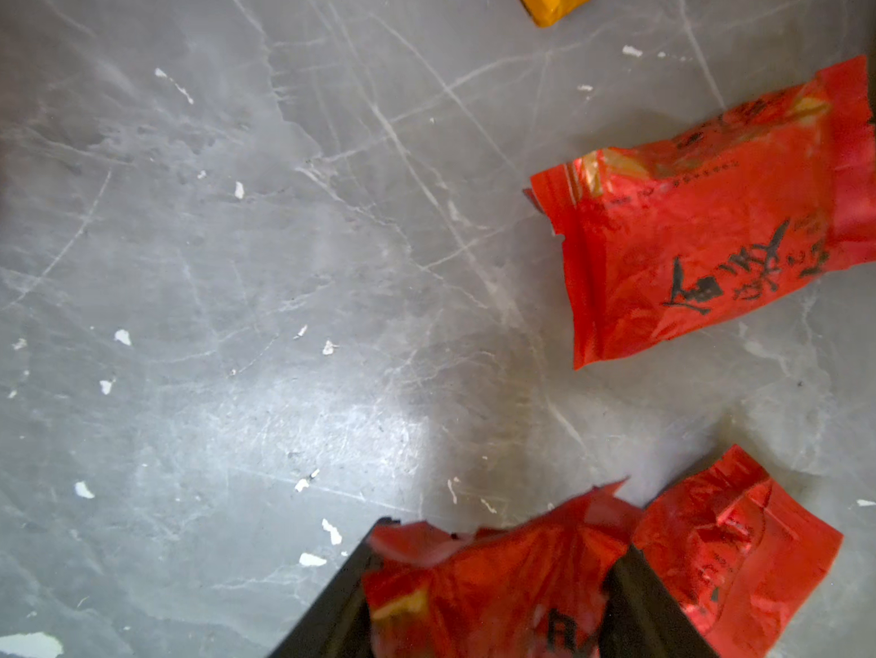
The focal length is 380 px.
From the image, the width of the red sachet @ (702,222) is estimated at 5.1 cm.
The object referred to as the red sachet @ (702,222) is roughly 8.6 cm long.
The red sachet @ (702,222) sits 9.8 cm from the camera.
